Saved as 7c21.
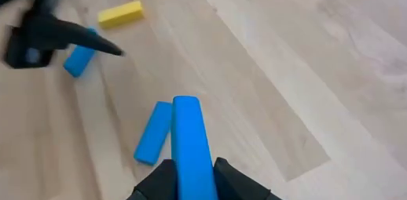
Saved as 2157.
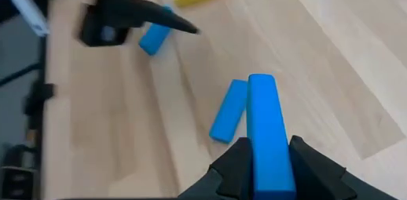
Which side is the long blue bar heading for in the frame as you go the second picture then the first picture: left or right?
Left

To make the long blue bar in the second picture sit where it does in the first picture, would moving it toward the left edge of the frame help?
Yes

